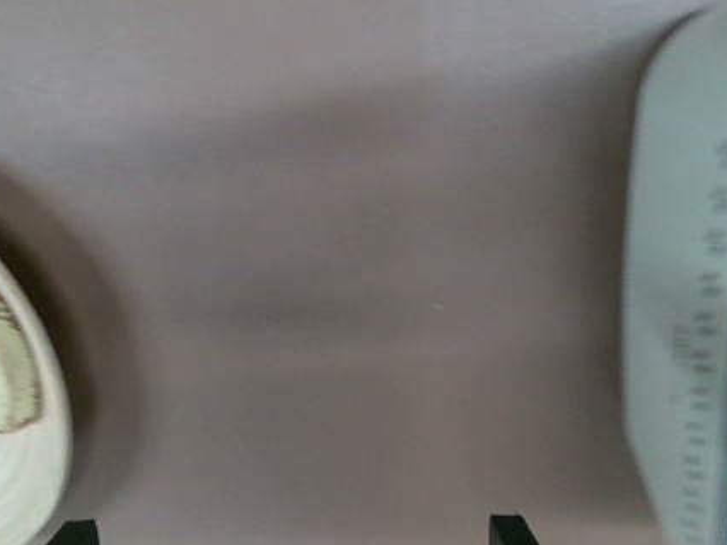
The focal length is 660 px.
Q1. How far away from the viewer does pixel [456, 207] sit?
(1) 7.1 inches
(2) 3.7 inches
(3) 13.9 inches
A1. 3

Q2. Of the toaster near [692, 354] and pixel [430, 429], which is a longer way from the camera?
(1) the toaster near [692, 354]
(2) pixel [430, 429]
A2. 2

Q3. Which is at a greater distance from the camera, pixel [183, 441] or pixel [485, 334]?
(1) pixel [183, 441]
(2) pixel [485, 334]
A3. 1

